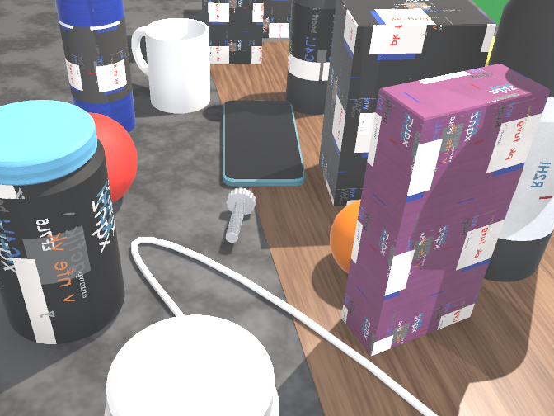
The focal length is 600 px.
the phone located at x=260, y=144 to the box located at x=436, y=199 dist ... 27.9 cm
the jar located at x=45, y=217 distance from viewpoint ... 31.9 cm
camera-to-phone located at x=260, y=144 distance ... 58.0 cm
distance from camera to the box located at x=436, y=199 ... 32.7 cm
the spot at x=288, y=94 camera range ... 65.7 cm
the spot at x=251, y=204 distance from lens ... 49.5 cm
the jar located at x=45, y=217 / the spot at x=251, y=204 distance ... 20.5 cm
